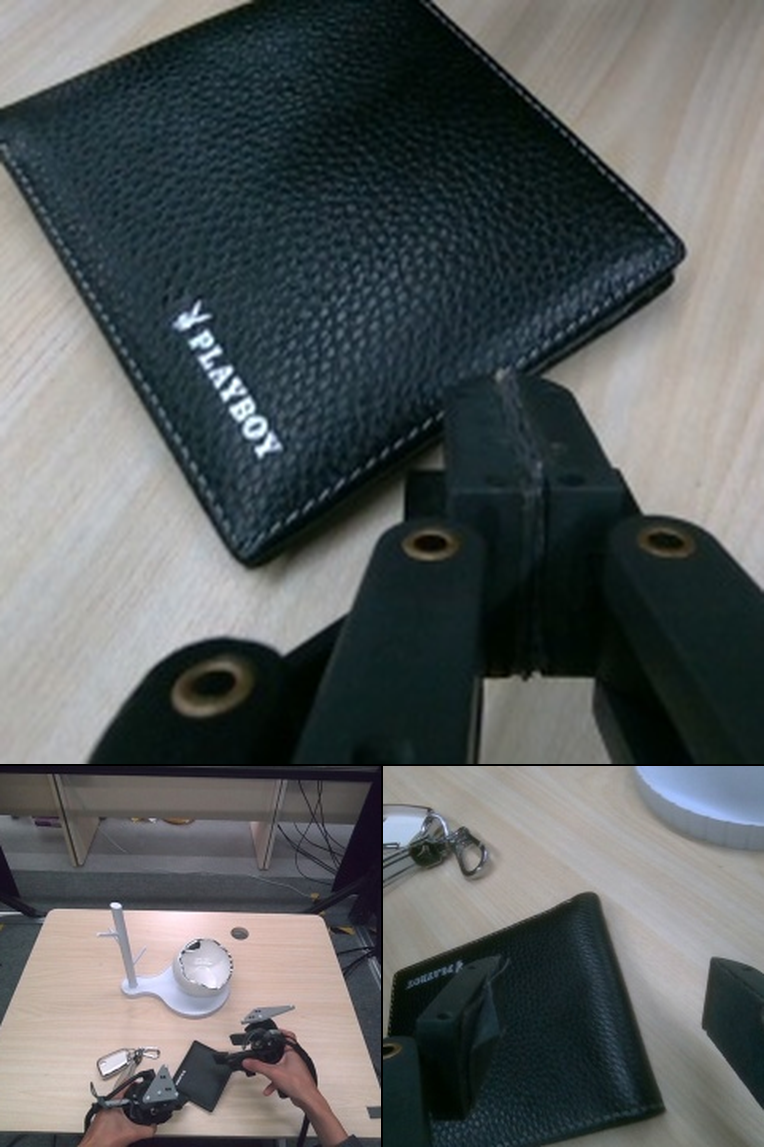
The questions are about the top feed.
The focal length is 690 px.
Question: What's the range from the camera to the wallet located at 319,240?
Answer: 13.3 cm

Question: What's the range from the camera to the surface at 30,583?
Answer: 12.2 cm

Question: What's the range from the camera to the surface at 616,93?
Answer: 16.9 cm

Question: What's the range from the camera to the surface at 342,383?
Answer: 12.0 cm

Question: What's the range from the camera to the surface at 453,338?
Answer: 12.3 cm

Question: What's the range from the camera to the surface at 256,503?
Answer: 11.4 cm

